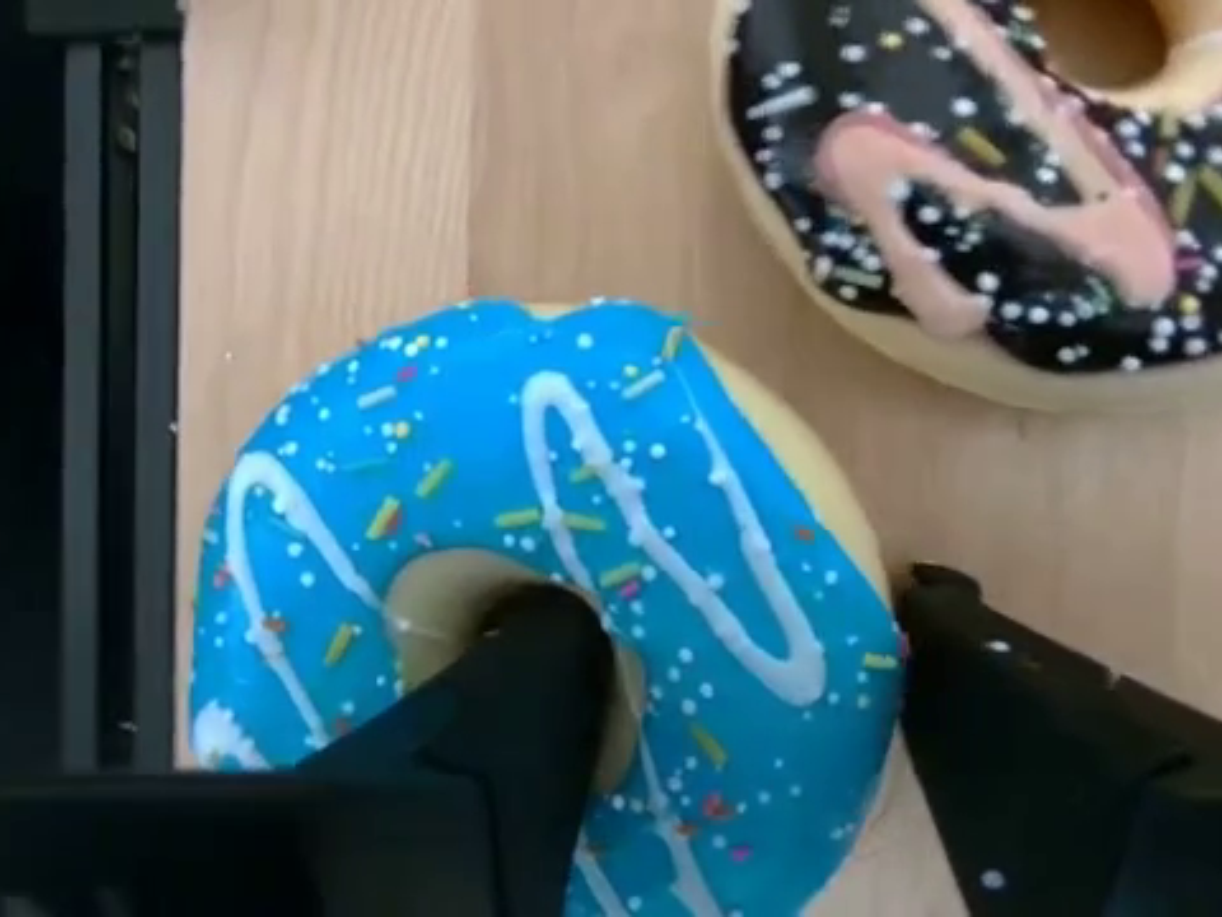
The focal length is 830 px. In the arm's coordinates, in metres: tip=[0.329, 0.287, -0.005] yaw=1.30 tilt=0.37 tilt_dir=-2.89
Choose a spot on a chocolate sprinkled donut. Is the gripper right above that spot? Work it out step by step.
Chocolate sprinkled donut: pixel (1098, 177)
Where the gripper would land: (745, 603)
Offset right in the image ≈ 0.034 m
Offset up in the image ≈ 0.046 m
Image right, in the arm's axes = (cos(yaw), sin(yaw)) = (cos(1.30), sin(1.30)) = (0.267, 0.964)
Image up, in the arm's axes = (-sin(yaw), cos(yaw)) = (-0.964, 0.267)
Move = offset right × image right + offset up × image up = 0.034 × (0.267, 0.964) + 0.046 × (-0.964, 0.267) = (-0.035, 0.045) m
New position = tip + move = (0.329, 0.287) + (-0.035, 0.045) = (0.294, 0.332) m
Distance to move = √((-0.035)² + 0.045²) = 0.057 m
Lined up (within 0.02 m)? 0.057 ≥ 0.02, so no
